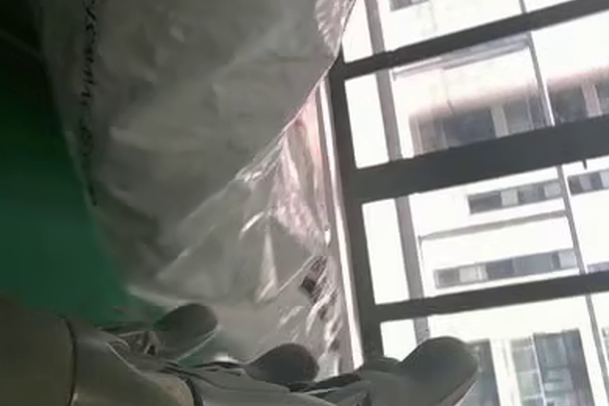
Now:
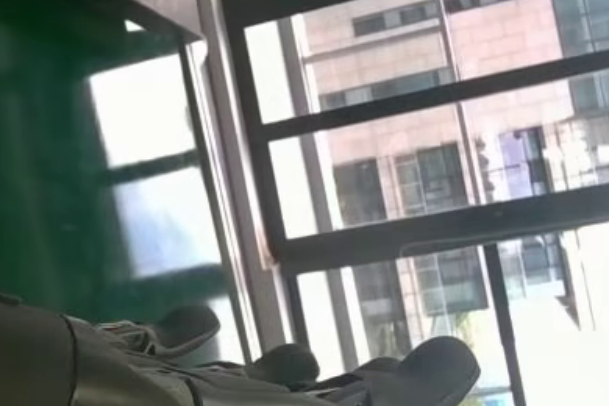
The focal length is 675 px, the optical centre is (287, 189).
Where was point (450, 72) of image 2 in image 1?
[571, 254]
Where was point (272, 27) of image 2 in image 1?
[390, 204]
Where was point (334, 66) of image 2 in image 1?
[450, 244]
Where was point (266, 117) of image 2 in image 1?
[379, 297]
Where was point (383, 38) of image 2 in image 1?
[502, 219]
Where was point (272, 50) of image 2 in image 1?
[389, 228]
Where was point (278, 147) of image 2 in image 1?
[390, 329]
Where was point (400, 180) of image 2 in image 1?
[516, 367]
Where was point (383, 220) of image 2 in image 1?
out of view
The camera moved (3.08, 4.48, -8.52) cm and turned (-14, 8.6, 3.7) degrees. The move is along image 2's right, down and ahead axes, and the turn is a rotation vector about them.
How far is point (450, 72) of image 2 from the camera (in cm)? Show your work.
Match in image 1: (571, 254)
Lens distortion: small
Corrected for the turn = (571, 254) rotated by (14, -8.6, -3.7) degrees = (458, 74)
Disparity in x = 458 - 450 = 8 px, too small to triangulate
Estimated depth: about 311.3 cm
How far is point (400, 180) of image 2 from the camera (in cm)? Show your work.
Match in image 1: (516, 367)
Lens distortion: small
Corrected for the turn = (516, 367) rotated by (14, -8.6, -3.7) degrees = (407, 184)
Disparity in x = 407 - 400 = 7 px, too small to triangulate
Estimated depth: about 325.3 cm
